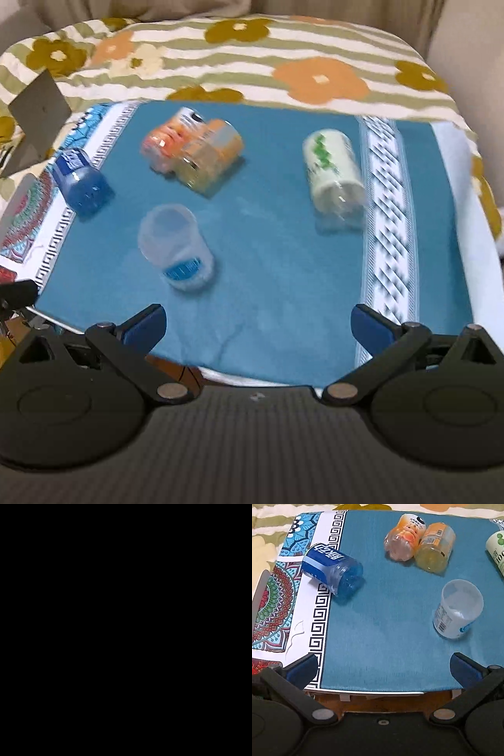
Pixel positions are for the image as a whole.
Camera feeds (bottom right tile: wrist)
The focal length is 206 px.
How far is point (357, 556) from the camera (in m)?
0.386
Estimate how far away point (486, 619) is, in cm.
32.9
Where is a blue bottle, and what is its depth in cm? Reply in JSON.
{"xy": [333, 569], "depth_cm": 29.6}
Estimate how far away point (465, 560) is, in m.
0.391
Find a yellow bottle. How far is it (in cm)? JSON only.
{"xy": [435, 551], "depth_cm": 32.3}
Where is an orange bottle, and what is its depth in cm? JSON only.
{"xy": [406, 541], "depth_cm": 33.4}
